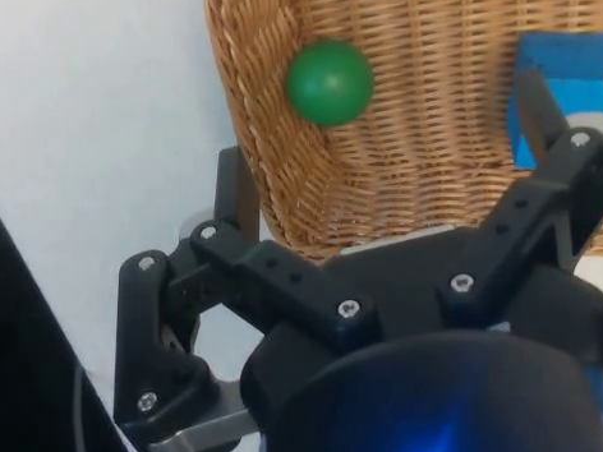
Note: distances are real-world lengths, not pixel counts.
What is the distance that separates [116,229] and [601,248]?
0.311 meters

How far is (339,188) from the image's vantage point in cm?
46.2

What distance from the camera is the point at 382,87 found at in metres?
0.423

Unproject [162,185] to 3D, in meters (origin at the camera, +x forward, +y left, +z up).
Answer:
(0.508, 0.091, 0.026)

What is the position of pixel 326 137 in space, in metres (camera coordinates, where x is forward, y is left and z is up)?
(0.450, -0.014, 0.052)

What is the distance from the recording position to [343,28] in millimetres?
406

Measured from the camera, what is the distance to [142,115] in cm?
47.6

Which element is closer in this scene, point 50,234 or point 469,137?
point 469,137

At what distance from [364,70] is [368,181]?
0.081 m

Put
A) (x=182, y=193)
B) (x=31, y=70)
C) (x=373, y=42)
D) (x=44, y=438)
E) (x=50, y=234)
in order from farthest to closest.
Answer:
(x=44, y=438)
(x=50, y=234)
(x=182, y=193)
(x=31, y=70)
(x=373, y=42)

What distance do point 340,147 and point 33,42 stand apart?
190mm

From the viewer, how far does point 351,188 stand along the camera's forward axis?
1.516 ft

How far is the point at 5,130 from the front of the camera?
0.498 m

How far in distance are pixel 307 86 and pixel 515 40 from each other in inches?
4.24

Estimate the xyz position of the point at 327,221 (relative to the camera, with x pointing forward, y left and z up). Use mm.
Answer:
(455, -15, 3)

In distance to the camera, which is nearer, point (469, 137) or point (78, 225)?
point (469, 137)

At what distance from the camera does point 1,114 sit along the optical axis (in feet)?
1.610

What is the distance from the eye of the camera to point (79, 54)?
0.456m

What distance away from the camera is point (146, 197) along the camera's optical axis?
1.692 ft

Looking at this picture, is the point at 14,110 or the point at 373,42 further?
the point at 14,110

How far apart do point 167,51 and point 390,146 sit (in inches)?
5.46

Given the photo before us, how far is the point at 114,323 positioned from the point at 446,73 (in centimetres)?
32.9

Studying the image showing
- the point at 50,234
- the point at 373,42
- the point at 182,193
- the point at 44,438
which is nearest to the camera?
the point at 373,42
